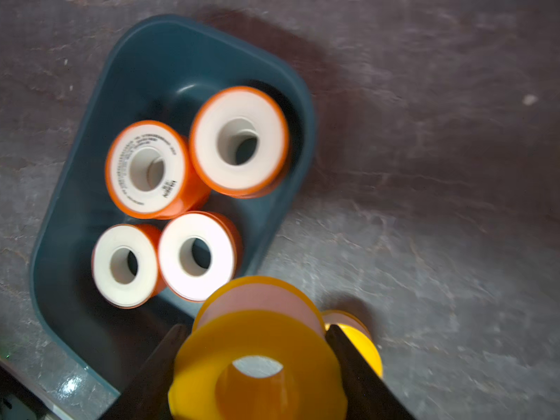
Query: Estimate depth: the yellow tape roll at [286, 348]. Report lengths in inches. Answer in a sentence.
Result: Along the camera's viewing axis, the yellow tape roll at [286, 348] is 2.8 inches out.
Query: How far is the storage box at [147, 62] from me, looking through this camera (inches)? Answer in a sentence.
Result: The distance between the lens and the storage box at [147, 62] is 6.9 inches.
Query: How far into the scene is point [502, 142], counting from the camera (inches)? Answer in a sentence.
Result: The depth of point [502, 142] is 7.5 inches.
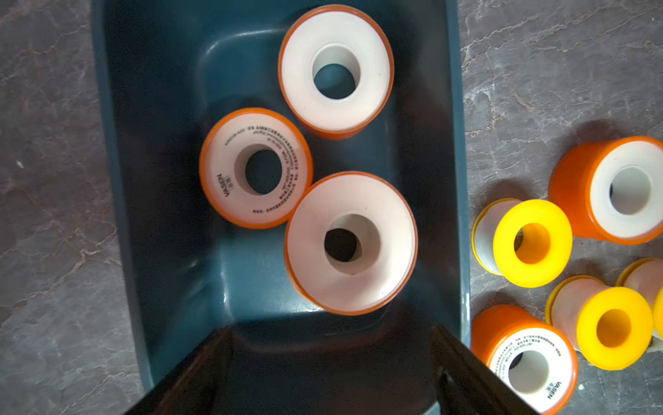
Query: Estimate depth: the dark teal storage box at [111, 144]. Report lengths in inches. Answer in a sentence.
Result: Along the camera's viewing axis, the dark teal storage box at [111, 144] is 4.2 inches out.
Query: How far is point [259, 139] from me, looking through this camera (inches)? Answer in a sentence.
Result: The distance between the lens and point [259, 139] is 5.7 inches.
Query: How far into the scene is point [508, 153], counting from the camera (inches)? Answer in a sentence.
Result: The depth of point [508, 153] is 7.1 inches.
